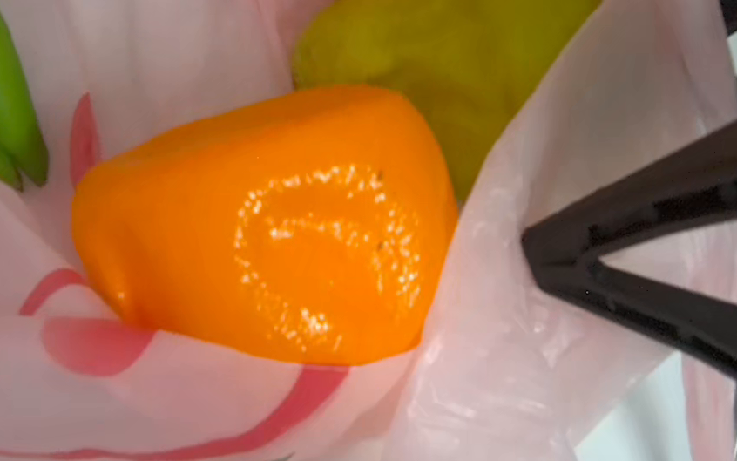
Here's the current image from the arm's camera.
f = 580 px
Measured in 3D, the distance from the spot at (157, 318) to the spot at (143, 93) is 6cm.
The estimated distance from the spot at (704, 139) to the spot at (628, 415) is 13cm.
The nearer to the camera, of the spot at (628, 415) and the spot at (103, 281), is the spot at (103, 281).
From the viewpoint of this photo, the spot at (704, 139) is 11cm away.
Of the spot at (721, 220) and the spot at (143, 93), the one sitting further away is the spot at (143, 93).
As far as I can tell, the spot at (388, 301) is 13cm from the camera.
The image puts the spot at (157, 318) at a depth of 13cm.
